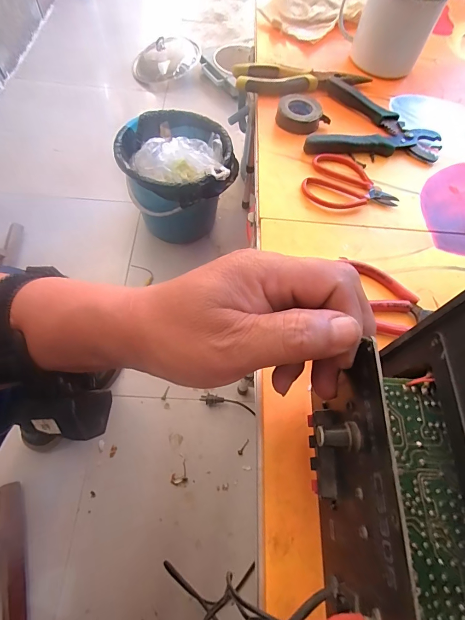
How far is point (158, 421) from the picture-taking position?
2.522ft

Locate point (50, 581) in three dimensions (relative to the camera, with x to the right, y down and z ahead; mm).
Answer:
(-333, 495, 623)

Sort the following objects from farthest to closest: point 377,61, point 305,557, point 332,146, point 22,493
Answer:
point 22,493, point 377,61, point 332,146, point 305,557

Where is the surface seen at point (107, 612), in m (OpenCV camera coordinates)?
(-0.224, 0.540, 0.607)

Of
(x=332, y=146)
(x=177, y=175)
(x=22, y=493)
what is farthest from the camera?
(x=177, y=175)

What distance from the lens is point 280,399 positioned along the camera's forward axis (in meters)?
0.272

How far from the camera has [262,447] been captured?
0.855 ft

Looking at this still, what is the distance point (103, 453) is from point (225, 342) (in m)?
0.698

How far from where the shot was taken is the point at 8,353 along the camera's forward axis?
205 millimetres

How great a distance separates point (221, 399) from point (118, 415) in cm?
23.4

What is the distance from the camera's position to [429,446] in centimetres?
15.9

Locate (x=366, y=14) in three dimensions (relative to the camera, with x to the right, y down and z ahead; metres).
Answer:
(0.181, -0.399, 0.459)

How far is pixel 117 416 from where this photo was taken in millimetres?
762

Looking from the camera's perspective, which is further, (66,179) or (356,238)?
(66,179)

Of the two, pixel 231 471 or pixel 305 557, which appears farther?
pixel 231 471

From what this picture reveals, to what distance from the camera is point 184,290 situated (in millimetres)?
166

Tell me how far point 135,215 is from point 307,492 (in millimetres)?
1006

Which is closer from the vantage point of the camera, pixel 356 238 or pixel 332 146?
pixel 356 238

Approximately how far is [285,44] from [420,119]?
0.233 meters

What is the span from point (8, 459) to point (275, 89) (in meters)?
0.819

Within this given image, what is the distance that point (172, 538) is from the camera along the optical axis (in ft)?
2.182

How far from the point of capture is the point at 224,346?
0.154 m

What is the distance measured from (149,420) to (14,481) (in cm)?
28.1
